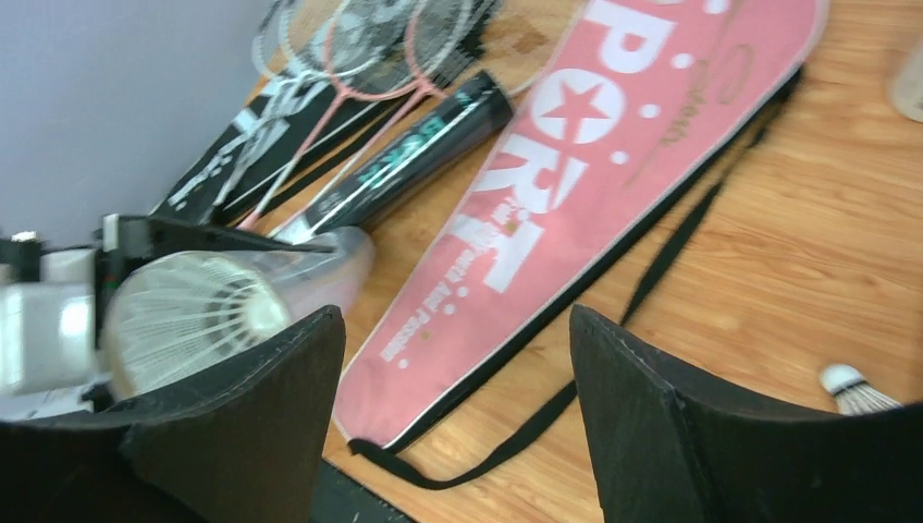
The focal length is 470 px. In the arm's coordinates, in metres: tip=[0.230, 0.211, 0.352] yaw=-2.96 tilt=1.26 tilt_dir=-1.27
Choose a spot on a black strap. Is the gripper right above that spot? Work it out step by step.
Black strap: at (552, 409)
Where the gripper would land: (570, 394)
Offset right in the picture ≈ -0.018 m
Offset up in the picture ≈ -0.012 m
Picture right, in the arm's axes = (cos(yaw), sin(yaw)) = (cos(-2.96), sin(-2.96)) = (-0.984, -0.181)
Picture up, in the arm's axes = (-sin(yaw), cos(yaw)) = (0.181, -0.984)
Move = offset right × picture right + offset up × picture up = -0.018 × (-0.984, -0.181) + (-0.012) × (0.181, -0.984) = (0.016, 0.015) m
Target = tip + move = (0.230, 0.211) + (0.016, 0.015) = (0.246, 0.226) m
Length of the move = √(0.016² + 0.015²) = 0.022 m
Lined up (within 0.02 m)? 0.022 ≥ 0.02, so no
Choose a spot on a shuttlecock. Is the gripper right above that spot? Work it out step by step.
Shuttlecock: at (860, 400)
Where the gripper would land: (570, 394)
Offset right in the picture ≈ 0.222 m
Offset up in the picture ≈ -0.011 m
Picture right, in the arm's axes = (cos(yaw), sin(yaw)) = (cos(-2.96), sin(-2.96)) = (-0.984, -0.181)
Picture up, in the arm's axes = (-sin(yaw), cos(yaw)) = (0.181, -0.984)
Move = offset right × picture right + offset up × picture up = 0.222 × (-0.984, -0.181) + (-0.011) × (0.181, -0.984) = (-0.220, -0.029) m
Target = tip + move = (0.230, 0.211) + (-0.220, -0.029) = (0.010, 0.182) m
Length of the move = √((-0.220)² + (-0.029)²) = 0.222 m
Lined up (within 0.02 m)? 0.222 ≥ 0.02, so no
